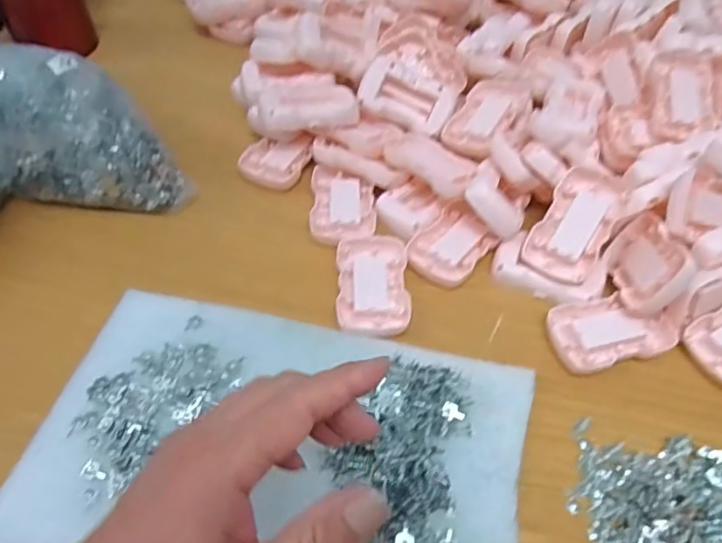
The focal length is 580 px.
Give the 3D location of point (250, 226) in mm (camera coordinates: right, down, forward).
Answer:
(-97, -39, 518)

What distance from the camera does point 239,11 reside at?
27.52 inches

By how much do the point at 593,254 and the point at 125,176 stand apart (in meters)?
0.376

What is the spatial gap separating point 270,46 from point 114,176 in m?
0.198

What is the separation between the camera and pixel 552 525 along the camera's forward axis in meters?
0.353

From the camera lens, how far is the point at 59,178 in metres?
0.503

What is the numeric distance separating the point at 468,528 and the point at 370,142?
320 millimetres

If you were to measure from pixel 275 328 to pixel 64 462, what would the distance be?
15.7 cm

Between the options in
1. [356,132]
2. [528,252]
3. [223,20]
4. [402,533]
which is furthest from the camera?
[223,20]

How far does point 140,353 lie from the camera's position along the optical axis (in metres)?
0.412

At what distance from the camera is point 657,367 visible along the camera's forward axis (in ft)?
1.366

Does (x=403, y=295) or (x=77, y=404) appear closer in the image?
(x=77, y=404)

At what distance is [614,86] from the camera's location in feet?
1.871

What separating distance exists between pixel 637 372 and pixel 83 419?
0.382 meters

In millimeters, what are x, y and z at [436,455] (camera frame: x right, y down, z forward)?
(48, 116, 363)

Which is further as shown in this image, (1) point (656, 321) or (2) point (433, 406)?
(1) point (656, 321)

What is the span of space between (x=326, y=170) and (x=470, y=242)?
0.145 m

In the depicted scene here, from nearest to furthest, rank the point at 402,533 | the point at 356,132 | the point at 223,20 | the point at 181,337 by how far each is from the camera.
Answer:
the point at 402,533, the point at 181,337, the point at 356,132, the point at 223,20

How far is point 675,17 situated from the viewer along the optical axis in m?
0.574

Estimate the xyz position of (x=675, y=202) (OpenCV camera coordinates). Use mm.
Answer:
(243, -53, 446)

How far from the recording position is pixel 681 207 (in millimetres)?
445

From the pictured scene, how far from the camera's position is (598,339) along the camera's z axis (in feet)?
1.380

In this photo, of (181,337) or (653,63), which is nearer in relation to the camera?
(181,337)
